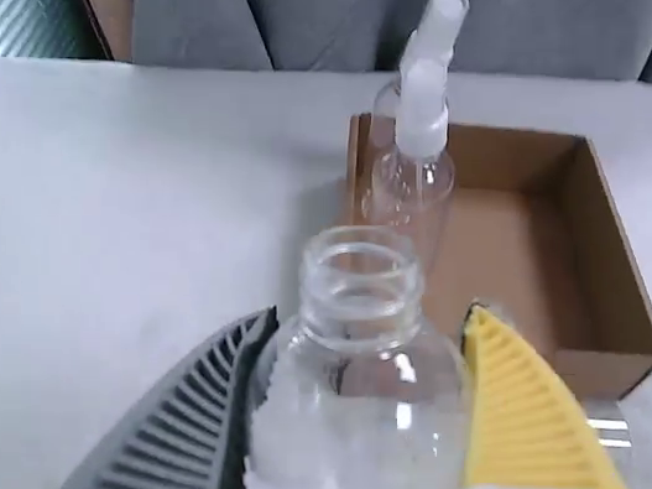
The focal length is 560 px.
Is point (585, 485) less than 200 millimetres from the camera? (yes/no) Yes
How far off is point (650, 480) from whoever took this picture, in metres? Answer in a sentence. From the viewpoint of this photo, point (650, 480) is 0.261 metres away.
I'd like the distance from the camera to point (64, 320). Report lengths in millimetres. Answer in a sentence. Point (64, 320) sits 312 millimetres from the camera.
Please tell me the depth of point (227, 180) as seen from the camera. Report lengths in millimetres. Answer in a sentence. Point (227, 180) has a depth from the camera of 394 millimetres.
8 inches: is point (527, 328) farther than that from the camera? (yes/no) Yes
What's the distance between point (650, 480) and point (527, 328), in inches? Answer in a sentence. Measured point to point, point (650, 480) and point (527, 328) are 3.6 inches apart.
